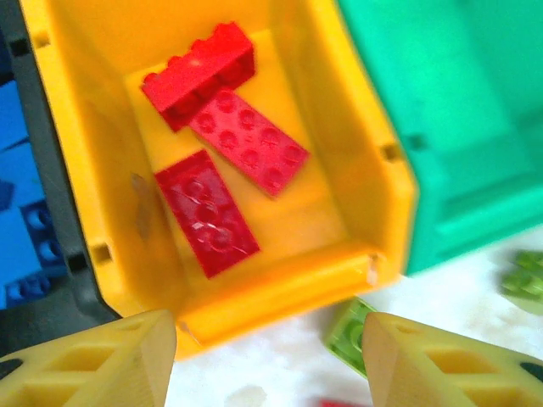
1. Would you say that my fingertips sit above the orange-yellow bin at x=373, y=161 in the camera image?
no
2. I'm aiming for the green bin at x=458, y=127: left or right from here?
right
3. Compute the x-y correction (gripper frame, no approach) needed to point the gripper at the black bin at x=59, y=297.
left: 123 mm, down: 61 mm
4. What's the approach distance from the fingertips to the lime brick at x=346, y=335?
59 mm
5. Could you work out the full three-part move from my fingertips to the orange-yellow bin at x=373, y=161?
right: 42 mm, up: 30 mm, forward: 58 mm
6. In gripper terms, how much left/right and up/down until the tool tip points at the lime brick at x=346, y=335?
right: 41 mm, down: 66 mm
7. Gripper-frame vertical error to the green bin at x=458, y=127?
up: 26 mm
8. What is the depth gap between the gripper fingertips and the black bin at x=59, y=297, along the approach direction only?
81 mm
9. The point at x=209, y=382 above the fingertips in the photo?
no
